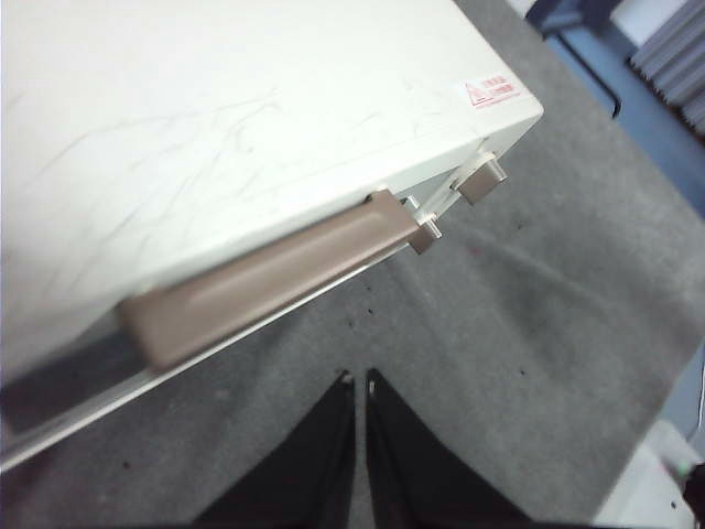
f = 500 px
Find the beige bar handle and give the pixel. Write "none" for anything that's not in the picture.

column 277, row 277

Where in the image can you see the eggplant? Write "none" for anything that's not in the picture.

none

